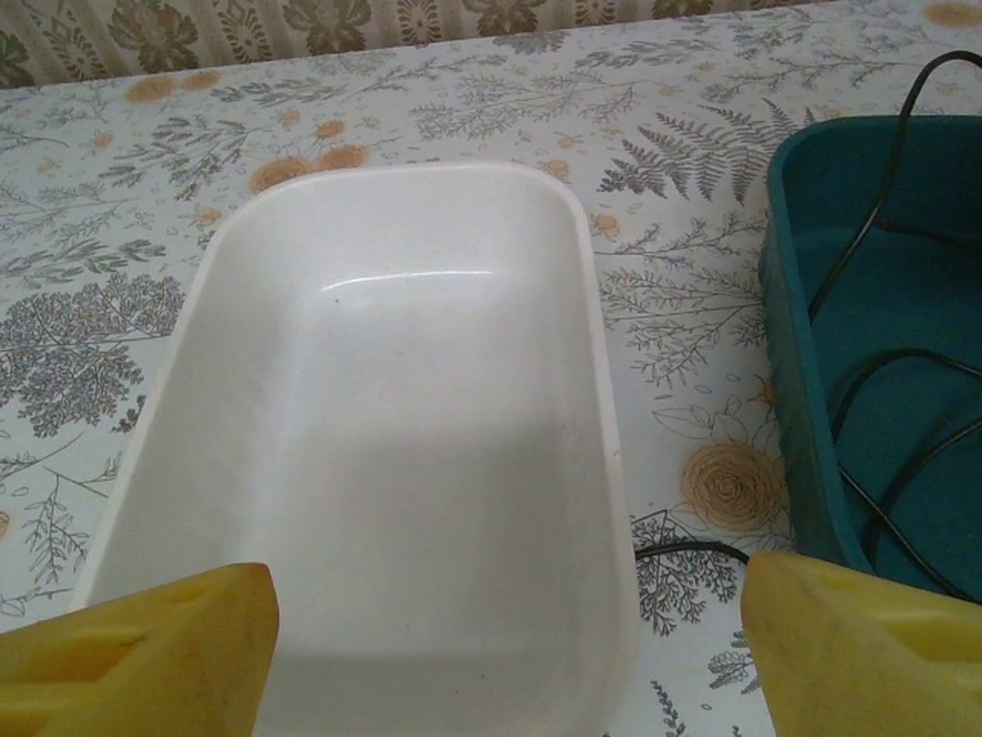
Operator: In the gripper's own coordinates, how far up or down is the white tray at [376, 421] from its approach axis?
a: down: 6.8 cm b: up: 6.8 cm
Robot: a
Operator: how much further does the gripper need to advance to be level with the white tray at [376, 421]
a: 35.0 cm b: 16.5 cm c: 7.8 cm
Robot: b
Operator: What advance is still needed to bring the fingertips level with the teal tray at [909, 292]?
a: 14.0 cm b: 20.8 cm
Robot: b
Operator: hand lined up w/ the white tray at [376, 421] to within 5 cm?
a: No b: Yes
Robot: a
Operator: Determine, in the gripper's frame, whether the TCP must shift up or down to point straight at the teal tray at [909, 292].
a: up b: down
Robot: b
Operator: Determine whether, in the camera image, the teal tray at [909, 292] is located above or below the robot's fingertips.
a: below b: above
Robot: b
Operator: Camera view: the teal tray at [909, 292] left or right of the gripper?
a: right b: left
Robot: a
